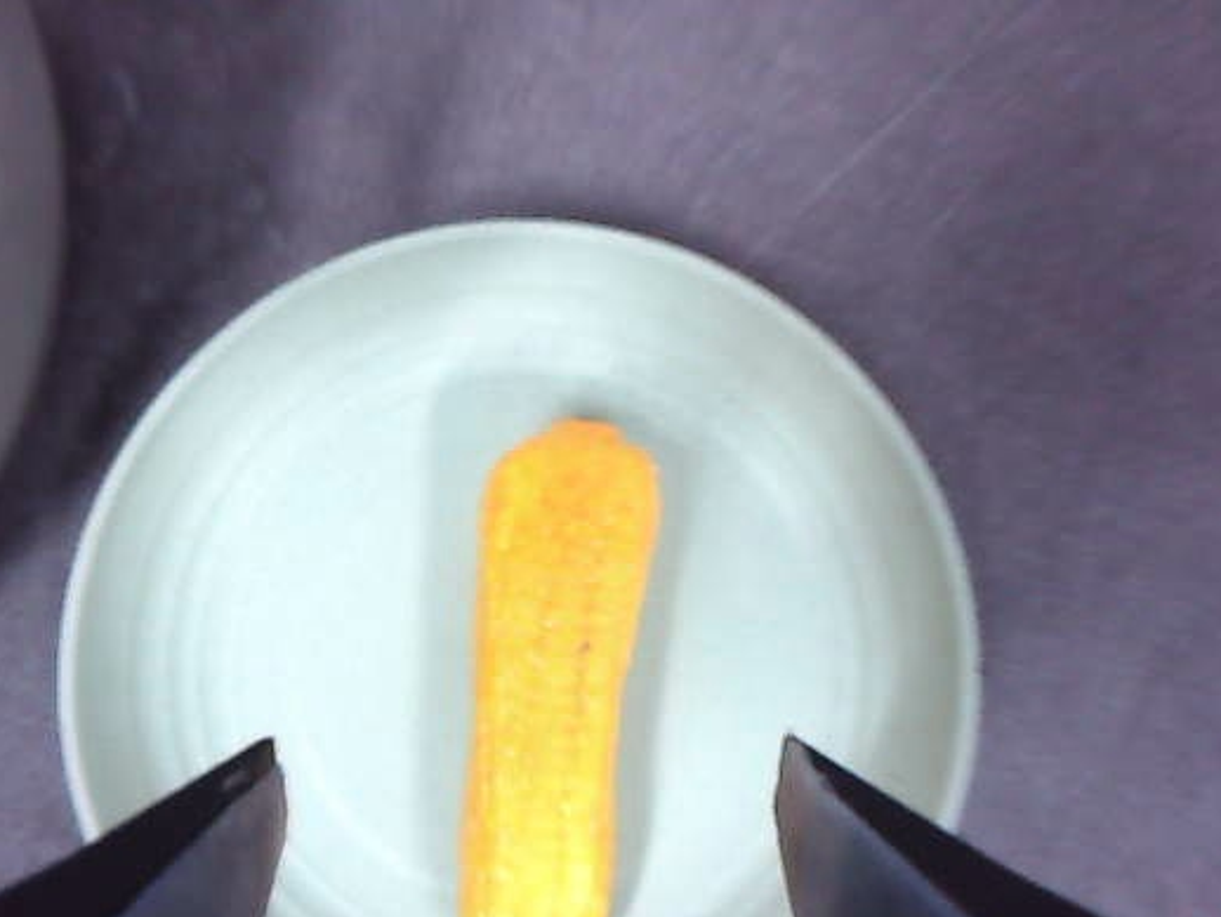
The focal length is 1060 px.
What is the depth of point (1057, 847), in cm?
25.9
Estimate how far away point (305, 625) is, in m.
0.26
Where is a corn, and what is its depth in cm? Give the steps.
Pixel: (559, 708)
Edges: (472, 720), (617, 738)
Size in the image = sqrt((617 - 472)^2 + (738 - 720)^2) = 146 px
Real size ≈ 3.1 cm
Depth = focal length * real size / size in the image = 1060 * 3.1 / 146 = 22.5 cm
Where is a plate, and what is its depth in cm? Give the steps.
Pixel: (234, 566)
Edges: (57, 689), (976, 658)
Size in the image = sqrt((976 - 57)^2 + (689 - 658)^2) = 920 px
Real size ≈ 20.2 cm
Depth = focal length * real size / size in the image = 1060 * 20.2 / 920 = 23.3 cm
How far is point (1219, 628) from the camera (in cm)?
26.2
